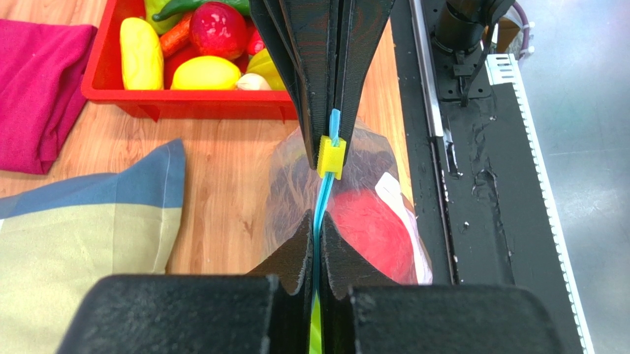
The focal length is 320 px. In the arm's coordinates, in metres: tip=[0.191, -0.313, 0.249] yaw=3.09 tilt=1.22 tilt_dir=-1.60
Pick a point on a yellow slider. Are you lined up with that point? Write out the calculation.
Yellow slider: at (330, 157)
Going straight down, the gripper lands at: (334, 264)
Gap right in the image: about 0.008 m
Gap up in the image: about 0.014 m
Image right, in the arm's axes = (cos(yaw), sin(yaw)) = (cos(3.09), sin(3.09)) = (-0.999, 0.052)
Image up, in the arm's axes = (-sin(yaw), cos(yaw)) = (-0.052, -0.999)
Move = gap right * image right + gap up * image up = 0.008 * (-0.999, 0.052) + 0.014 * (-0.052, -0.999) = (-0.009, -0.014) m
New position = tip + move = (0.191, -0.313) + (-0.009, -0.014) = (0.182, -0.327) m
Length of the move = sqrt((-0.009)^2 + (-0.014)^2) = 0.017 m
Lined up (within 0.02 m)? 0.017 < 0.02, so yes
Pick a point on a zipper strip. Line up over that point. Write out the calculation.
Zipper strip: at (316, 224)
Going straight down, the gripper lands at: (334, 264)
Gap right in the image: about 0.001 m
Gap up in the image: about -0.007 m, ignoring height (the point only appears above the landing spot because of the viewpoint)
Image right, in the arm's axes = (cos(yaw), sin(yaw)) = (cos(3.09), sin(3.09)) = (-0.999, 0.052)
Image up, in the arm's axes = (-sin(yaw), cos(yaw)) = (-0.052, -0.999)
Move = gap right * image right + gap up * image up = 0.001 * (-0.999, 0.052) + (-0.007) * (-0.052, -0.999) = (-0.001, 0.007) m
New position = tip + move = (0.191, -0.313) + (-0.001, 0.007) = (0.190, -0.306) m
Length of the move = sqrt((-0.001)^2 + 0.007^2) = 0.007 m
Lined up to begin with (within 0.02 m)? 0.007 < 0.02, so yes
